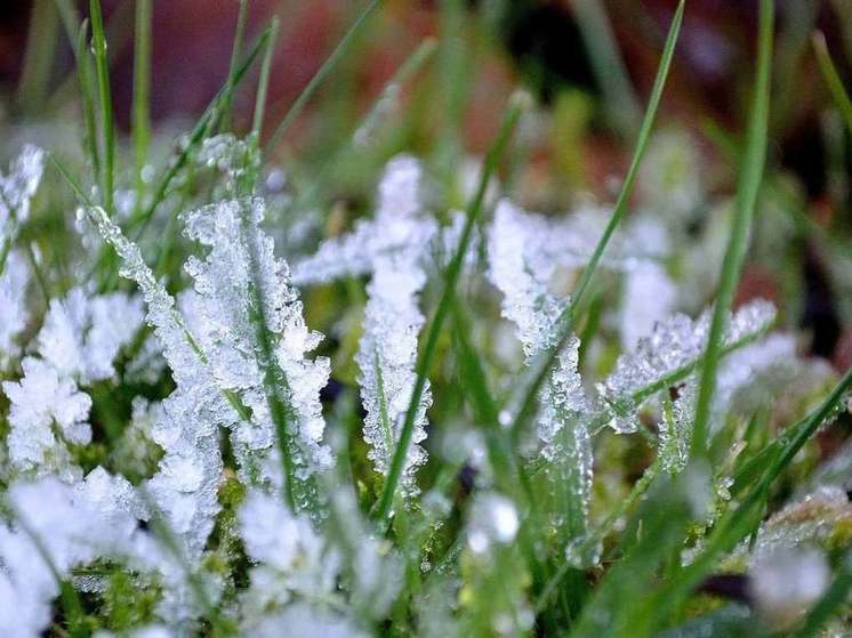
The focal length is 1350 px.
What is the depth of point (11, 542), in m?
0.139
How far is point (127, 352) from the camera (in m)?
0.177
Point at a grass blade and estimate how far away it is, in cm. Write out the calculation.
Position in the image: (447, 303)
Edges: (378, 518), (515, 94)
Apparent size = √((515 − 378)² + (518 − 94)²) = 446 px
Physical size ≈ 4.6 cm
Distance = focal length × physical size ÷ apparent size = 1350 × 4.6 ÷ 446 = 13.9 cm
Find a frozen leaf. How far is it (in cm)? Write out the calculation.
Position in the image: (538, 337)
Edges: (504, 200), (584, 524)
Apparent size = √((584 − 504)² + (524 − 200)²) = 334 px
Physical size ≈ 4.0 cm
Distance = focal length × physical size ÷ apparent size = 1350 × 4.0 ÷ 334 = 16.2 cm
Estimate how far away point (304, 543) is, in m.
0.132
